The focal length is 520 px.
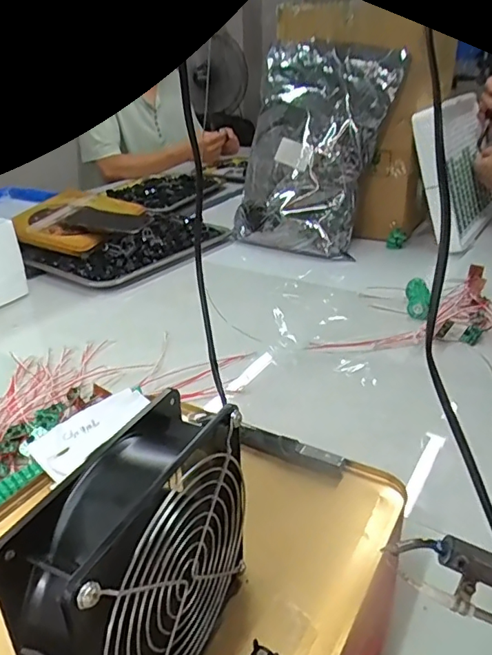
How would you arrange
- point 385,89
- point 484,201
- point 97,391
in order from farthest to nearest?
1. point 484,201
2. point 385,89
3. point 97,391

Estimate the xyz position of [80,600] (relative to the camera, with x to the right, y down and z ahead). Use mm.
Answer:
(-53, 88, 169)

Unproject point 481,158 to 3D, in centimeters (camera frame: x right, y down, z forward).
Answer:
(47.1, -33.8, 104.6)

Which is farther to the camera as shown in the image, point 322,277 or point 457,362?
point 322,277

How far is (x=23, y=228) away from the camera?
96.2 centimetres

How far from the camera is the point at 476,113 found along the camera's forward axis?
1043 mm

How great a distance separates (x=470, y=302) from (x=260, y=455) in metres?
0.469

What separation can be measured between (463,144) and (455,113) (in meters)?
0.061

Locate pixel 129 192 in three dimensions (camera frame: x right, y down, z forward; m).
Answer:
(-0.292, -0.339, 1.309)

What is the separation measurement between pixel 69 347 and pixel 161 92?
5.395ft

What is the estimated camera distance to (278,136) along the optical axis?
96.4cm

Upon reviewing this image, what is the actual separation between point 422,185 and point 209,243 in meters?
0.410

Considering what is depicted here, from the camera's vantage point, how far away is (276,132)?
96.8 cm

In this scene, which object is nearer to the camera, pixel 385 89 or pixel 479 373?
pixel 479 373

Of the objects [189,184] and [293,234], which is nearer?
[293,234]

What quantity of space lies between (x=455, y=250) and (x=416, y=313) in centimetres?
27.0

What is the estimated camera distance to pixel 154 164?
1.547 meters

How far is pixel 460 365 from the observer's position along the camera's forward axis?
2.009ft

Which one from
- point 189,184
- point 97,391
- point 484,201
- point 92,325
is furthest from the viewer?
point 189,184

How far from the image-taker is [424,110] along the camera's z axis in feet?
2.794

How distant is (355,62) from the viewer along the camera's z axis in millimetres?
875

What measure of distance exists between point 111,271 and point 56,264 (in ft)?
0.363

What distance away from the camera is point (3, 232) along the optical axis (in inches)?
30.33
